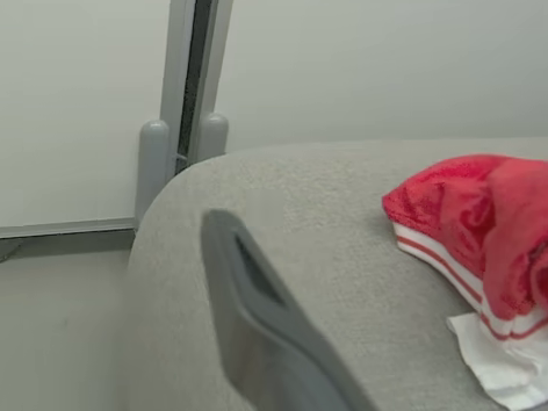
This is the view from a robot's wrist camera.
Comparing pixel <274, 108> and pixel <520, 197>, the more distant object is pixel <274, 108>.
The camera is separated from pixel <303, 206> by 429 mm.
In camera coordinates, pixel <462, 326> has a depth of 338 mm.
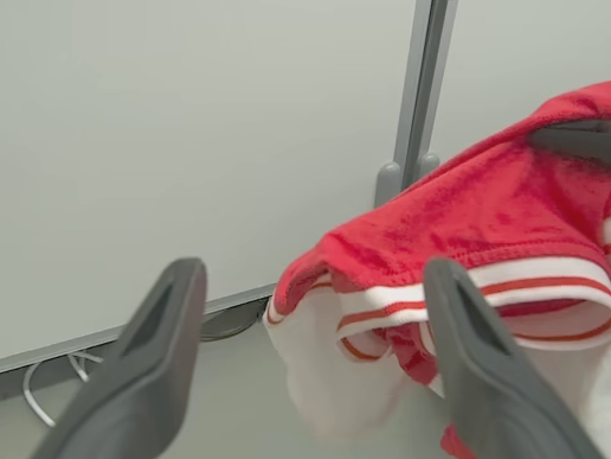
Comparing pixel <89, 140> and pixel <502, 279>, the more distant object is pixel <89, 140>.
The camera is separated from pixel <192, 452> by 680 mm.
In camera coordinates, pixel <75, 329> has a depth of 720 mm.
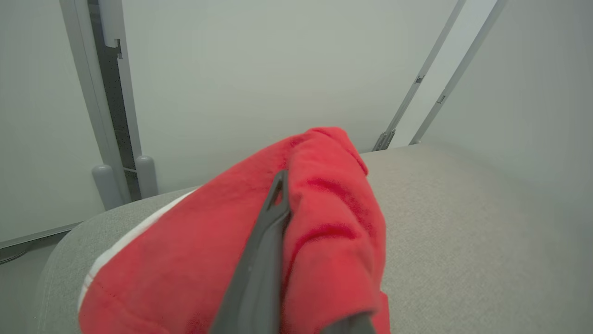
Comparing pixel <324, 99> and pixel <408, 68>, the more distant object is pixel <408, 68>.
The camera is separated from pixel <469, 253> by 361 mm.
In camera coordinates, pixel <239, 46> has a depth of 489 mm.
